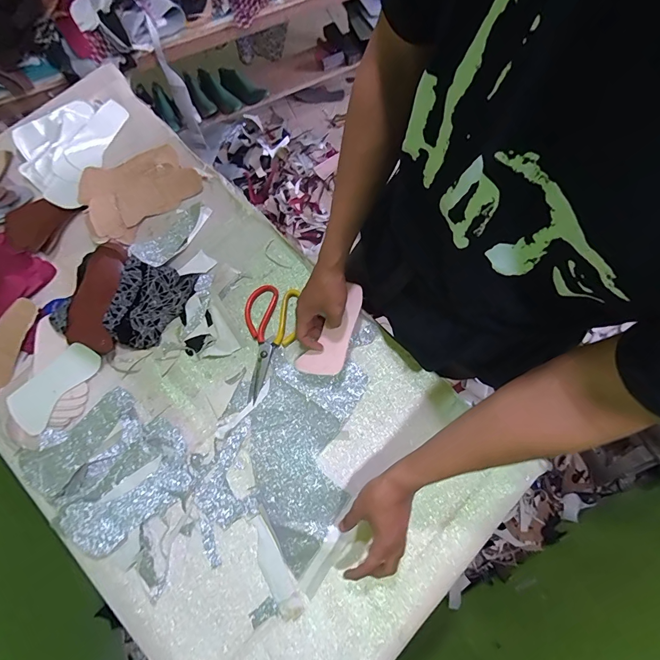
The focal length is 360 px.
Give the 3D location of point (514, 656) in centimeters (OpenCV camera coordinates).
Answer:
(39.6, 70.1, 75.5)

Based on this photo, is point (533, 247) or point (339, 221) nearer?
point (533, 247)

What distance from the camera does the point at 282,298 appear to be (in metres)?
0.656

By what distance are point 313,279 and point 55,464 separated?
0.506m

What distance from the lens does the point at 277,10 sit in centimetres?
104.3

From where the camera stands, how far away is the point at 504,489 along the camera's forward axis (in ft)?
1.852

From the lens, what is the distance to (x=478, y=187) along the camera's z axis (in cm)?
28.2

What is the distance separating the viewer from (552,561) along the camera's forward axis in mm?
1025

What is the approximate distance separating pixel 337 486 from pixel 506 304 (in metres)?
0.386

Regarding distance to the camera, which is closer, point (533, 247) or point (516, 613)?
point (533, 247)

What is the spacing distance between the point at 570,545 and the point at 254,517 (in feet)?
3.413

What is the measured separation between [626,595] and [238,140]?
2037mm

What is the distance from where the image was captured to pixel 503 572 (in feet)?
3.431

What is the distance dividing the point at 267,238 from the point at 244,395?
11.97 inches

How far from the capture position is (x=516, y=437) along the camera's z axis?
1.170 feet

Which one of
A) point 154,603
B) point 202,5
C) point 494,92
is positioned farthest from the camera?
point 202,5

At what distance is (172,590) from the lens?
0.537m

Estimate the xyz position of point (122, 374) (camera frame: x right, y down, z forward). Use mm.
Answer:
(-358, 77, 625)

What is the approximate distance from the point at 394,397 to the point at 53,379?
0.572 meters

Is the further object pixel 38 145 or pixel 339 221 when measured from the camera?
pixel 38 145

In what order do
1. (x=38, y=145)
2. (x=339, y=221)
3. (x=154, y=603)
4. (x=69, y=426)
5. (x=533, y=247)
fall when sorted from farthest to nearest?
(x=38, y=145)
(x=69, y=426)
(x=154, y=603)
(x=339, y=221)
(x=533, y=247)

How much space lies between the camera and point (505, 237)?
0.306m

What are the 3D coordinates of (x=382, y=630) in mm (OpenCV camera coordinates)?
(76, 433, 510)
